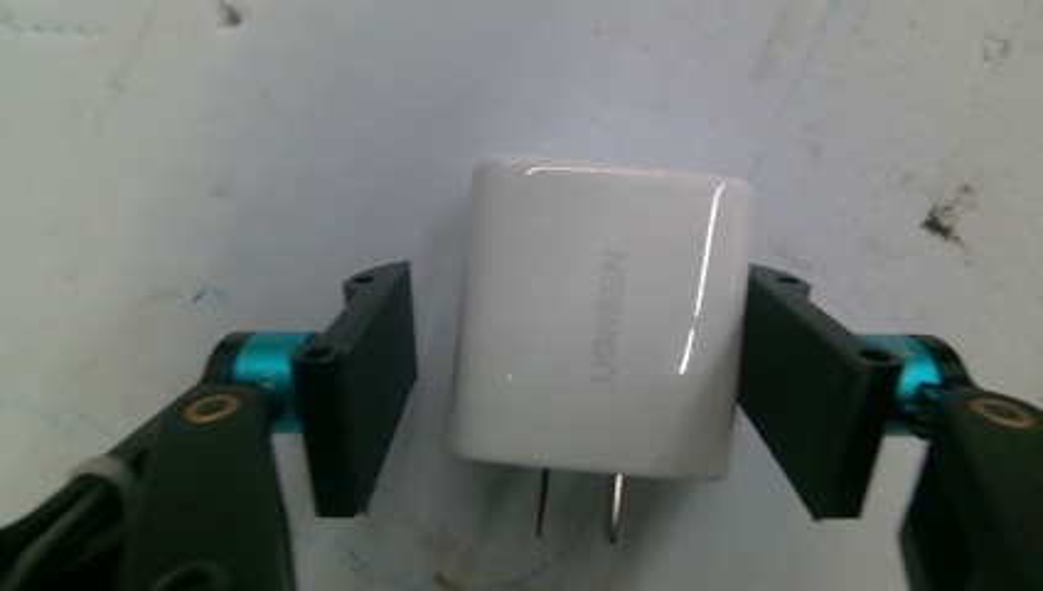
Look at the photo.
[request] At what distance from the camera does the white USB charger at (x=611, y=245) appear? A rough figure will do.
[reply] Looks like 8 centimetres.
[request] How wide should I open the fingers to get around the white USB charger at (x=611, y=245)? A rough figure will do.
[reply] Around 4 centimetres across.
